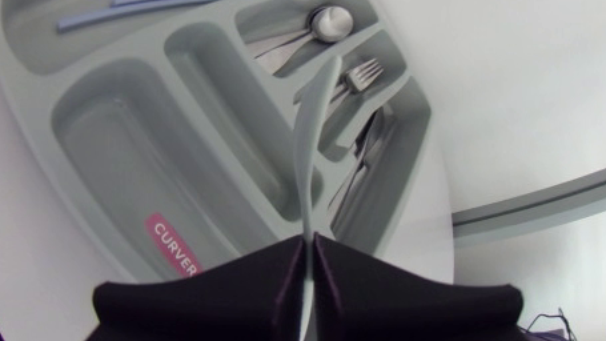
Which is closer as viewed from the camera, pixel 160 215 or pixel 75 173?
pixel 75 173

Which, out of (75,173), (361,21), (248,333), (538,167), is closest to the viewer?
(248,333)

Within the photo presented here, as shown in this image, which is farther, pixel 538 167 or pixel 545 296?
pixel 545 296

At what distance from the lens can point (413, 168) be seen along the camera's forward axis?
0.887ft

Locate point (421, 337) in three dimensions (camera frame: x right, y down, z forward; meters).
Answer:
(0.018, 0.026, 0.039)

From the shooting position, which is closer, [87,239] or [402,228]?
[87,239]

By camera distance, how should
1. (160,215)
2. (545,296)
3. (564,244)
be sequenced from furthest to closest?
(545,296) → (564,244) → (160,215)

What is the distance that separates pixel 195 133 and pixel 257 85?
0.166 ft

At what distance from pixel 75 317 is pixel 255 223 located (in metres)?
0.109

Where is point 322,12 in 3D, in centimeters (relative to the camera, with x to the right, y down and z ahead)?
(2.1, -17.2, 29.8)

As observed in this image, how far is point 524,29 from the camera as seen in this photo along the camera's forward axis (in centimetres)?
42.9

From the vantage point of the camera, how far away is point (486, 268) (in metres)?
0.775

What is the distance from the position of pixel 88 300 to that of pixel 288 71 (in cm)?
22.2

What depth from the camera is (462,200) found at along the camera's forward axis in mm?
716

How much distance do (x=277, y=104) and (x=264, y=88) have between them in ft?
0.040

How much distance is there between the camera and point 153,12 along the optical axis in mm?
172

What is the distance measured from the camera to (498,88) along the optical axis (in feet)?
1.722

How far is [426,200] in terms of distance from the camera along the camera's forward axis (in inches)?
16.07

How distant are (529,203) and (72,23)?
601 millimetres

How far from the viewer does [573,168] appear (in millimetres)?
506

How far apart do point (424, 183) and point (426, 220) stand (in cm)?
5.7

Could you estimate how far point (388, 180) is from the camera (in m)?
0.274

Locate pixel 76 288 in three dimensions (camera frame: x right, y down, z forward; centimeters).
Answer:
(-10.9, 5.7, 10.7)
